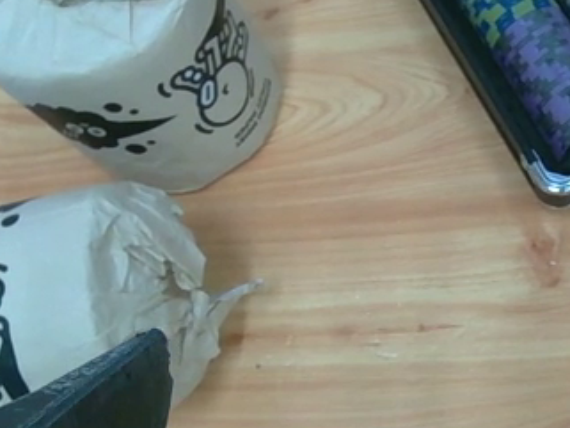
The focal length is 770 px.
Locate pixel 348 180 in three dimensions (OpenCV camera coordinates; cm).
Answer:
(3.4, -1.7, 40.1)

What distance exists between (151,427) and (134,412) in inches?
0.43

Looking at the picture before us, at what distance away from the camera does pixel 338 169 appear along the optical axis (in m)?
0.405

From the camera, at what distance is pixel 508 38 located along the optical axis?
0.357 metres

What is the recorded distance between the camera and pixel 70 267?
309 mm

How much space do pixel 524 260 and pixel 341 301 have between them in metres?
0.092

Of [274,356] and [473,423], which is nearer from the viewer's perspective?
[473,423]

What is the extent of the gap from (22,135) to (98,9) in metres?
0.164

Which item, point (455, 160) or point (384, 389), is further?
point (455, 160)

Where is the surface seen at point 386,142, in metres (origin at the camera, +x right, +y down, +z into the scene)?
(0.054, -0.037, 0.403)

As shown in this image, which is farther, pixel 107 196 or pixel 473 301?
pixel 473 301

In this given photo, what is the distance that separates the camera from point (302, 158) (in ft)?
1.356

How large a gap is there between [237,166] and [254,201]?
2.4 cm

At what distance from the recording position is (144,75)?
335mm

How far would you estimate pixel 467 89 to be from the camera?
400mm

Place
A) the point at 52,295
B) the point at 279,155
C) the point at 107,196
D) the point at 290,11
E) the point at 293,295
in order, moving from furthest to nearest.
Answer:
1. the point at 290,11
2. the point at 279,155
3. the point at 293,295
4. the point at 107,196
5. the point at 52,295

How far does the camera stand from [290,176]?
412mm

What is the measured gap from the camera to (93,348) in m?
0.304

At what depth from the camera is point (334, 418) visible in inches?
14.09

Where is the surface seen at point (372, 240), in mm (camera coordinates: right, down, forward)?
(45, 14, 385)

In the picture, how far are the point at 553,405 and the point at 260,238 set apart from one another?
0.168 metres

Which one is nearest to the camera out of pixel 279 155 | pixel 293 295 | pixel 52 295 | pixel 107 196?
pixel 52 295

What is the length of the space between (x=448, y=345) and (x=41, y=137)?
26.4 cm
